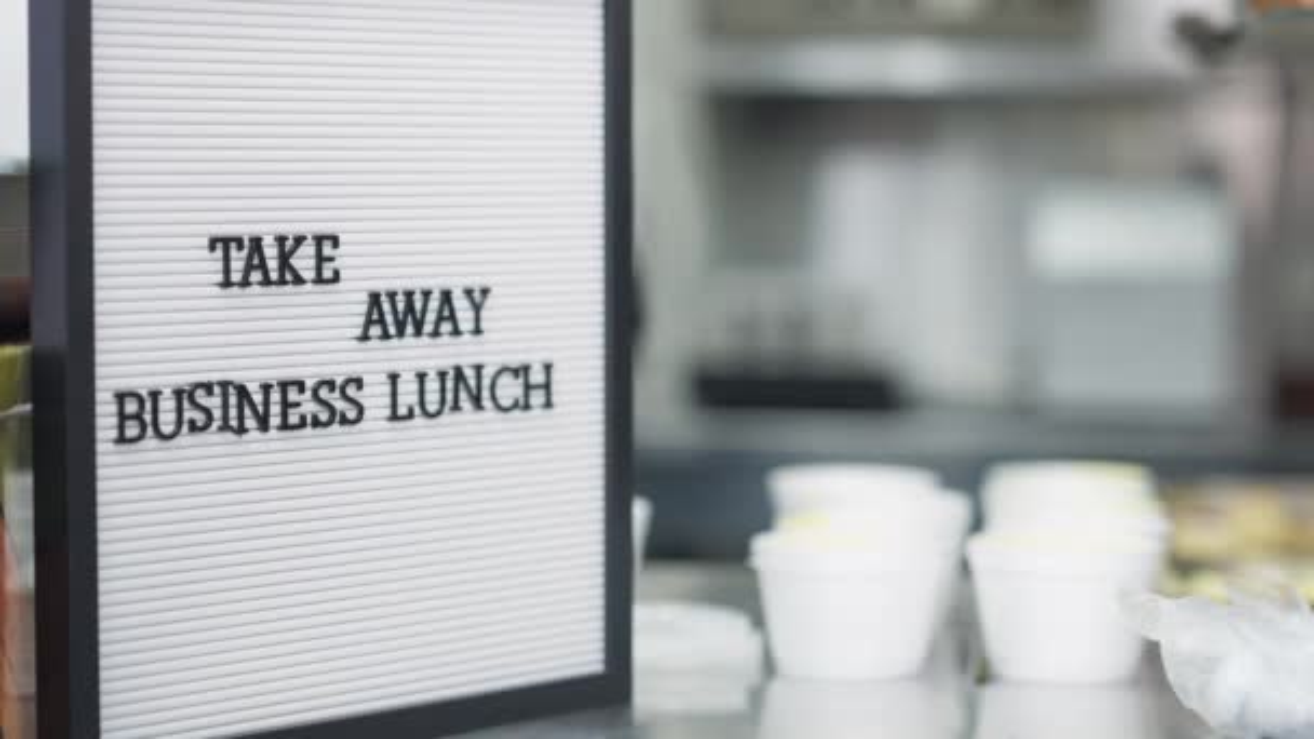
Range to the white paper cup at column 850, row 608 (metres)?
About 1.619 m.
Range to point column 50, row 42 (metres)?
About 1.396 m.
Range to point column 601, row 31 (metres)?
About 1.562 m.
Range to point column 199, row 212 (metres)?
About 1.440 m.
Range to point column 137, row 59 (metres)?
About 1.420 m.
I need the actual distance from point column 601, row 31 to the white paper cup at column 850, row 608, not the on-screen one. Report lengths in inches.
About 13.4 in.
